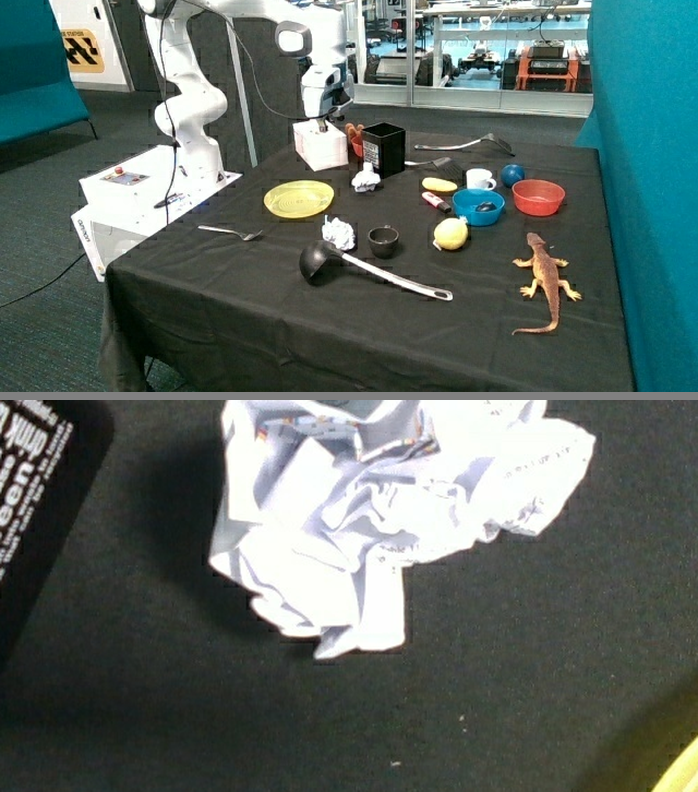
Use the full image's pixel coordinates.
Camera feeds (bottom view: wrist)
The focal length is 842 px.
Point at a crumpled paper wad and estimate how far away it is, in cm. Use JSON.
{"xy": [388, 488], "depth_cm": 19.0}
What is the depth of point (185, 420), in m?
0.231
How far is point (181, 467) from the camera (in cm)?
23.1
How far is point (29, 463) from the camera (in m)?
0.188
